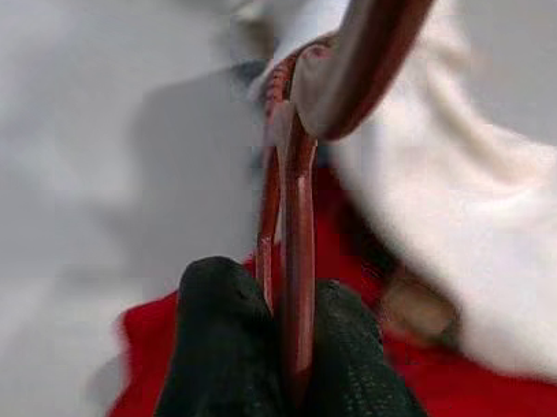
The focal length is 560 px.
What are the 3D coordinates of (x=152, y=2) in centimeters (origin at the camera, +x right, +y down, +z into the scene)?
(-7.9, -12.8, 34.9)

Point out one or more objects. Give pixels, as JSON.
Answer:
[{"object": "red hanger", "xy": [375, 29]}]

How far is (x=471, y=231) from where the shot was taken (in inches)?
9.22

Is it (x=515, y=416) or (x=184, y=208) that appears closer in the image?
(x=515, y=416)

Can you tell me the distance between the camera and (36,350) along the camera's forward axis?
0.201 m

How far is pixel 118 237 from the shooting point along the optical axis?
0.795 ft

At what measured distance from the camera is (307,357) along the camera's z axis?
2.67 inches

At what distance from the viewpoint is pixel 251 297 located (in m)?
0.077

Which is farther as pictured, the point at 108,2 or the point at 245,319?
the point at 108,2

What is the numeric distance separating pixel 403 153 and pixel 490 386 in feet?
0.319

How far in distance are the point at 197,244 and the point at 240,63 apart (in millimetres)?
136

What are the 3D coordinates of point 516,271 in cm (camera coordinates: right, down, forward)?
(9.1, 2.5, 22.2)

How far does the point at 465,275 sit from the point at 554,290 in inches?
1.32

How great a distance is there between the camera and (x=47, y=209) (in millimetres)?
237

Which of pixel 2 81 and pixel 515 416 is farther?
pixel 2 81

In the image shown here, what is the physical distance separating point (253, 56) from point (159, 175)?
117 mm

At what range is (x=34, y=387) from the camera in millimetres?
193

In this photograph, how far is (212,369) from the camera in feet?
0.201
